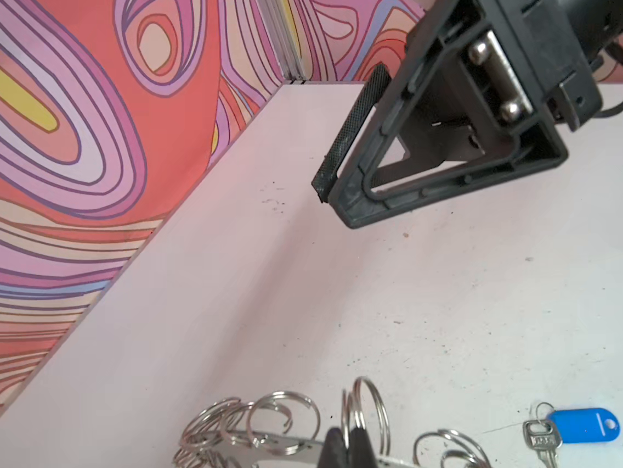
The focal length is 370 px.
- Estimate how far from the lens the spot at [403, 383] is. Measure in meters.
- Looks like 0.333 m.
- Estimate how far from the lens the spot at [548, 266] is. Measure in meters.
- Looks like 0.355 m.
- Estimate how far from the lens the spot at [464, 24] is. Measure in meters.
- Looks like 0.121 m.
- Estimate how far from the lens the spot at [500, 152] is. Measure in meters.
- Looks like 0.131 m.
